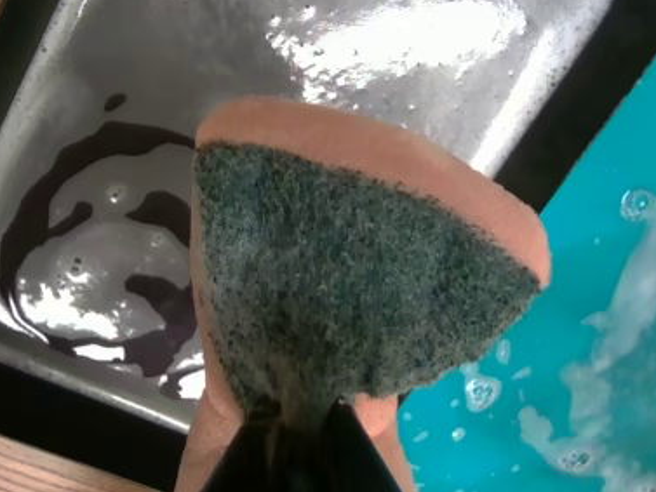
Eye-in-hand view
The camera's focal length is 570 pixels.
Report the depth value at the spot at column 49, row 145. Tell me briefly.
20.2 centimeters from the camera.
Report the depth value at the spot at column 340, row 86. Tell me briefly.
21.3 centimeters from the camera.
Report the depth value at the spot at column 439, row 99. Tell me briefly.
22.2 centimeters from the camera.
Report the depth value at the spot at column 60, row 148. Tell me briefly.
20.3 centimeters from the camera.
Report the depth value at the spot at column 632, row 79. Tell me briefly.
20.1 centimeters from the camera.
